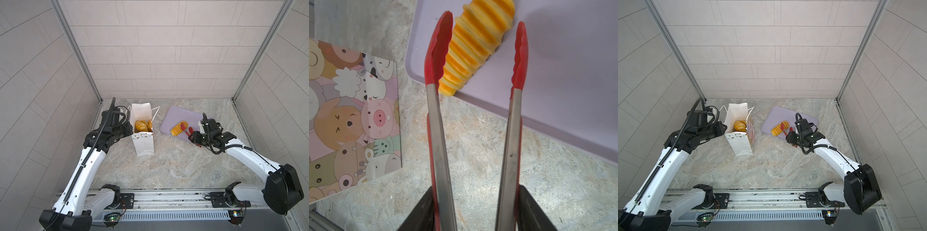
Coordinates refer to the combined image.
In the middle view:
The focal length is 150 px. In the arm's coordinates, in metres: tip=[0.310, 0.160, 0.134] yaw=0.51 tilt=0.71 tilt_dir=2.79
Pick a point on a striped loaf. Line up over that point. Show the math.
Striped loaf: at (478, 40)
Spot straight below the gripper: (517, 154)
Gap right in the picture ≈ -0.035 m
Gap up in the picture ≈ 0.134 m
Picture right, in the arm's axes = (cos(yaw), sin(yaw)) = (cos(0.51), sin(0.51)) = (0.873, 0.488)
Picture up, in the arm's axes = (-sin(yaw), cos(yaw)) = (-0.488, 0.873)
Move = gap right × picture right + gap up × picture up = -0.035 × (0.873, 0.488) + 0.134 × (-0.488, 0.873) = (-0.096, 0.100) m
Target = tip + move = (0.310, 0.160) + (-0.096, 0.100) = (0.214, 0.260) m
Length of the move = √((-0.096)² + 0.100²) = 0.139 m
Lined up before the move (within 0.02 m)? 0.139 ≥ 0.02, so no
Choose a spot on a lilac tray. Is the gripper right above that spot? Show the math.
Lilac tray: at (593, 58)
Spot straight below the gripper: (517, 154)
Gap right in the picture ≈ 0.083 m
Gap up in the picture ≈ 0.105 m
Picture right, in the arm's axes = (cos(yaw), sin(yaw)) = (cos(0.51), sin(0.51)) = (0.873, 0.488)
Picture up, in the arm's axes = (-sin(yaw), cos(yaw)) = (-0.488, 0.873)
Move = gap right × picture right + gap up × picture up = 0.083 × (0.873, 0.488) + 0.105 × (-0.488, 0.873) = (0.021, 0.132) m
Target = tip + move = (0.310, 0.160) + (0.021, 0.132) = (0.331, 0.292) m
Length of the move = √(0.021² + 0.132²) = 0.134 m
Lined up (within 0.02 m)? 0.134 ≥ 0.02, so no
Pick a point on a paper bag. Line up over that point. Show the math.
Paper bag: at (329, 116)
Spot straight below the gripper: (517, 154)
Gap right in the picture ≈ -0.237 m
Gap up in the picture ≈ 0.050 m
Picture right, in the arm's axes = (cos(yaw), sin(yaw)) = (cos(0.51), sin(0.51)) = (0.873, 0.488)
Picture up, in the arm's axes = (-sin(yaw), cos(yaw)) = (-0.488, 0.873)
Move = gap right × picture right + gap up × picture up = -0.237 × (0.873, 0.488) + 0.050 × (-0.488, 0.873) = (-0.231, -0.072) m
Target = tip + move = (0.310, 0.160) + (-0.231, -0.072) = (0.079, 0.088) m
Length of the move = √((-0.231)² + (-0.072)²) = 0.242 m
Lined up before the move (within 0.02 m)? 0.242 ≥ 0.02, so no
